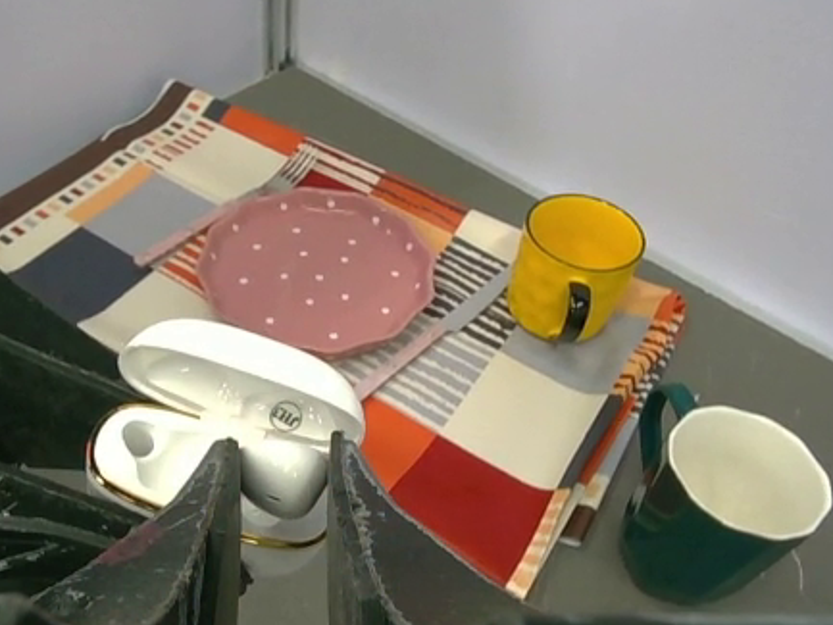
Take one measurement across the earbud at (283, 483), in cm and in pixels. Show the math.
Real size ~ 1.6 cm
Edge pixels: (283, 439), (283, 518)
Size in pixels = 518 - 439 = 79 px
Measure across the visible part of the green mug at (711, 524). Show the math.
Real size ~ 12.1 cm
Edge pixels: (681, 602), (754, 414)
Size in pixels = sqrt((754 - 681)**2 + (602 - 414)**2) = 202 px
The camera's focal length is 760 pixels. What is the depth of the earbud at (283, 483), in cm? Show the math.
Depth = focal length * real size / size in pixels = 760 * 1.6 / 79 = 15.4 cm
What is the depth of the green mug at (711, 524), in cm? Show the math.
Depth = focal length * real size / size in pixels = 760 * 12.1 / 202 = 45.5 cm
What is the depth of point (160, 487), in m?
0.152
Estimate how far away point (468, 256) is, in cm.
66.1
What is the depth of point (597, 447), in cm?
52.9
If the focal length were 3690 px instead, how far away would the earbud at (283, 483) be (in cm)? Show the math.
Depth = focal length * real size / size in pixels = 3690 * 1.6 / 79 = 74.7 cm
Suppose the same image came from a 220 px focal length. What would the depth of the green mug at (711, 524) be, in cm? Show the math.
Depth = focal length * real size / size in pixels = 220 * 12.1 / 202 = 13.2 cm
